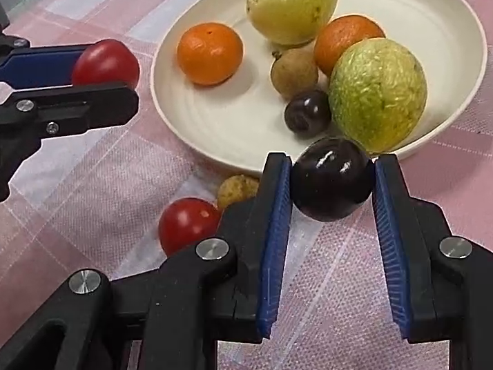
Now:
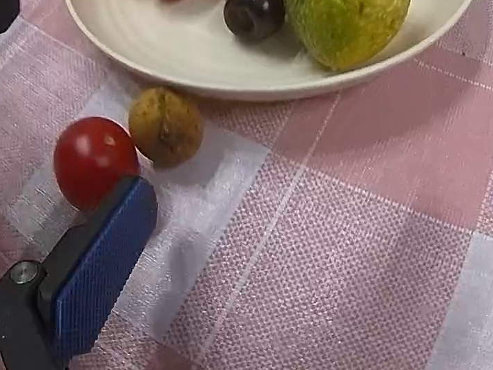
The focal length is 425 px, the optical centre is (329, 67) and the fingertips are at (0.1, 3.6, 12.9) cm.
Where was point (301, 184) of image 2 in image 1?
[351, 243]
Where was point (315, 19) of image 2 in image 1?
[350, 116]
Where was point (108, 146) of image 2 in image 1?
[203, 218]
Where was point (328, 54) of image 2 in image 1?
[363, 141]
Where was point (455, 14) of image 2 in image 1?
[465, 100]
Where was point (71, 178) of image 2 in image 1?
[173, 243]
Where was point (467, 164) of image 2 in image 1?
[483, 219]
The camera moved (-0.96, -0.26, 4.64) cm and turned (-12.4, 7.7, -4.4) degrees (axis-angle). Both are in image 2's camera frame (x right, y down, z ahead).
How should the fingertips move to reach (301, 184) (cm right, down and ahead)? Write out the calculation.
Match in image 1: (351, 243)
Lens distortion: too large to triangulate
Estimated depth ≈ 13.9 cm
Right of the camera = (x - centre x) * depth / focal length = (301 - 329) * 13.9 / 425 = -0.9 cm
Down from the camera = (y - centre y) * depth / focal length = (184 - 67) * 13.9 / 425 = 3.8 cm
Offset = (right, down, depth) - fingertips = (-0.9, 3.8, 13.9) - (0.1, 3.6, 12.9) = (-1.0, 0.2, 1.0) cm
Between the fingers? maybe
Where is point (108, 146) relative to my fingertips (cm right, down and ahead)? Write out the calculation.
Match in image 1: (203, 218)
Lens distortion: too large to triangulate
Estimated depth ≈ 11.5 cm
Right of the camera ≈ -6.7 cm
Down from the camera ≈ 2.4 cm
Offset = (right, down, depth) - fingertips = (-6.7, 2.4, 11.5) - (0.1, 3.6, 12.9) = (-6.8, -1.2, -1.4) cm
Between the fingers? no
